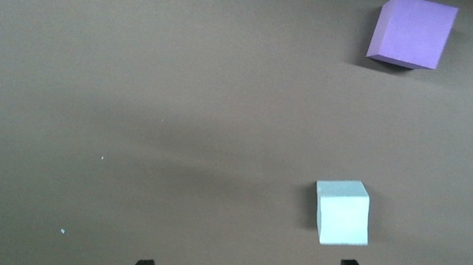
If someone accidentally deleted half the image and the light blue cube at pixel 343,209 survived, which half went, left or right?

Left.

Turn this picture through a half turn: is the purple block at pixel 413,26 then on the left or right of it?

Left.

